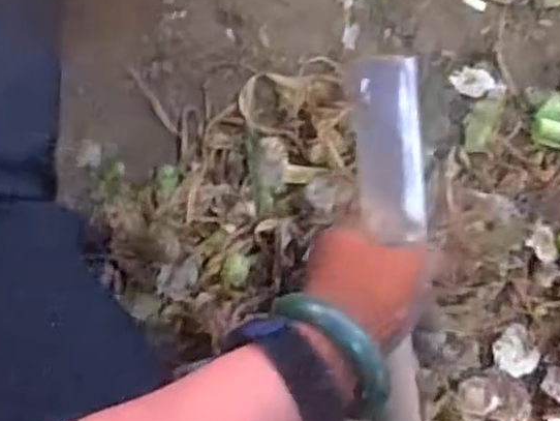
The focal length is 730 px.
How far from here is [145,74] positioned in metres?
0.578

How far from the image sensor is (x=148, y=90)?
0.579m

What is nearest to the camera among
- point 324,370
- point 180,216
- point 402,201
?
point 324,370

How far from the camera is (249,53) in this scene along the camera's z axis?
1.874ft

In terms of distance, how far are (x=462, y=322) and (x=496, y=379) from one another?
0.049 m

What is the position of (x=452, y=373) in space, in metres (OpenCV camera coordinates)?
(0.133, 0.126, 0.570)

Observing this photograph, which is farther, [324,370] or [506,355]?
[506,355]

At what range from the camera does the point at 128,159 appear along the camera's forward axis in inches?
22.85

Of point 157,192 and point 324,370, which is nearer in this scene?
point 324,370

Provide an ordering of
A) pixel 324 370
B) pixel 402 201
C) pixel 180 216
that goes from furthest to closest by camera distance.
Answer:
1. pixel 180 216
2. pixel 402 201
3. pixel 324 370

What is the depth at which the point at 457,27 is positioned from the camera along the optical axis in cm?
57.6

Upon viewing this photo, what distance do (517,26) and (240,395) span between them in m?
0.395

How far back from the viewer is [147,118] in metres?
0.581

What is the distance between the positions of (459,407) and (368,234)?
0.737ft

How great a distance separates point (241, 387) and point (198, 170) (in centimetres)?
25.6

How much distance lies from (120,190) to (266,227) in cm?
12.5

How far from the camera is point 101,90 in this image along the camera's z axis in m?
0.572

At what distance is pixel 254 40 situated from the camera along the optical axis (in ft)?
1.868

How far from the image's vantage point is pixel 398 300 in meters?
0.362

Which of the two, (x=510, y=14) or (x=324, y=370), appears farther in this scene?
(x=510, y=14)

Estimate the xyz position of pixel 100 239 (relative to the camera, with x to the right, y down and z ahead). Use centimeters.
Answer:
(-14.2, 2.3, 57.4)

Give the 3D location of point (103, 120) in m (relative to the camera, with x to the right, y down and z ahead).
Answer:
(-0.141, -0.072, 0.577)

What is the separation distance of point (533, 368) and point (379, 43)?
0.280 meters
